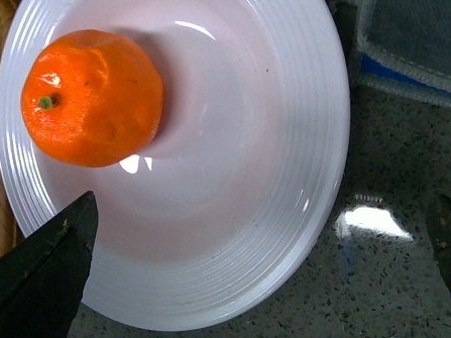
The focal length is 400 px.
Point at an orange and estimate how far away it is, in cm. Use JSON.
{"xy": [92, 100], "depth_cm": 18.7}
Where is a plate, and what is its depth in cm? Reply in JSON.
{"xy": [301, 67], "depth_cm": 17.0}
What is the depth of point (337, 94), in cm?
16.2
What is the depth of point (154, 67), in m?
0.222
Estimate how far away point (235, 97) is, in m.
0.213
